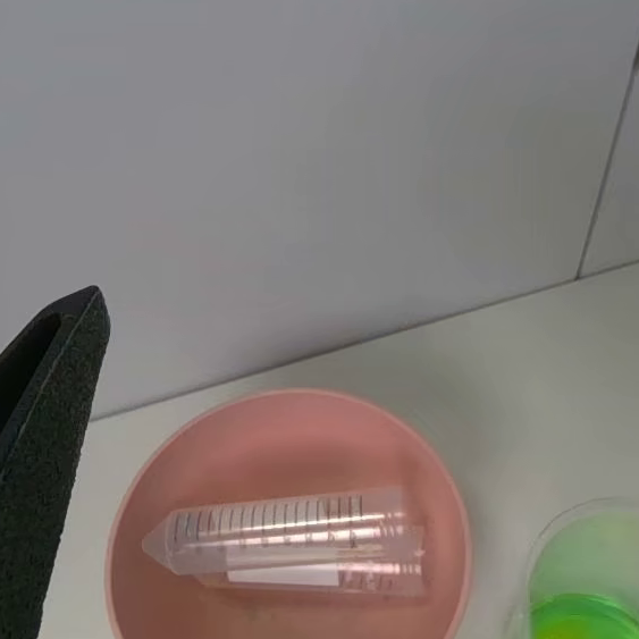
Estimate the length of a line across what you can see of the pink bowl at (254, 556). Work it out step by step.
Actual span ≈ 14.8 cm
Endpoints: (108, 556), (470, 556)
Span in the image = 470 − 108 = 362 px
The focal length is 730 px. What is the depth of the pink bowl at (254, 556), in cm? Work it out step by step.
Distance = focal length × actual span ÷ span in the image = 730 × 14.8 ÷ 362 = 29.8 cm
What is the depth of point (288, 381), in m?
0.435
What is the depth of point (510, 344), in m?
0.440
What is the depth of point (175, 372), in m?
0.415
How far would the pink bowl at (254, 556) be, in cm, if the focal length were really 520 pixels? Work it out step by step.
Distance = focal length × actual span ÷ span in the image = 520 × 14.8 ÷ 362 = 21.3 cm
